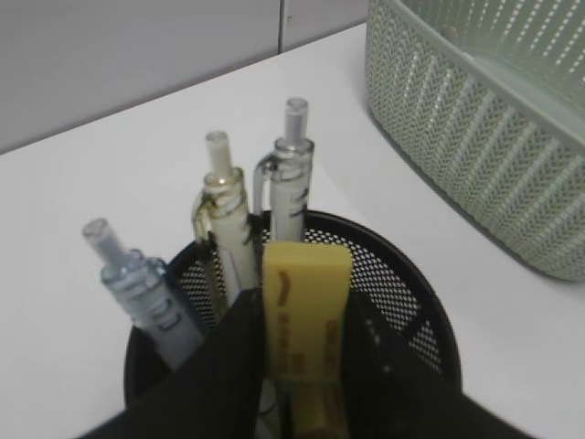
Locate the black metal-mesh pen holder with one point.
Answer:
(402, 303)

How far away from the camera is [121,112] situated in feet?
0.95

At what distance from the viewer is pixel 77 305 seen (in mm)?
216

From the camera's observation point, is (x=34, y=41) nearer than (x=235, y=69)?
Yes

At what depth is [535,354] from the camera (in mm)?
217

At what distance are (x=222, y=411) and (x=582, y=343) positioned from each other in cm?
22.0

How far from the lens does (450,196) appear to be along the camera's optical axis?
0.26 meters

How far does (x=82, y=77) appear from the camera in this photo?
0.26 m

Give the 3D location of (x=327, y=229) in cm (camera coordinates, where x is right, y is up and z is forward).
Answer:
(1.0, -0.8, 13.1)

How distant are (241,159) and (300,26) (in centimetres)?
13.0

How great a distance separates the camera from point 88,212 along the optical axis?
0.806ft

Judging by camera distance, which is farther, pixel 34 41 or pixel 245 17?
pixel 245 17

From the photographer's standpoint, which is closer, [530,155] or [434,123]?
[530,155]

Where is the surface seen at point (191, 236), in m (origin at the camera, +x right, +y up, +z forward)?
(-0.054, -0.018, 0.240)

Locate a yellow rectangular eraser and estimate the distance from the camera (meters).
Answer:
[303, 320], 0.105 meters

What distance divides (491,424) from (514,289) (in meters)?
0.19

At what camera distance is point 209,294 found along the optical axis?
5.17 inches

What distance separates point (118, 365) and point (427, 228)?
173mm

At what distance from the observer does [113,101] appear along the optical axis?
0.939 ft
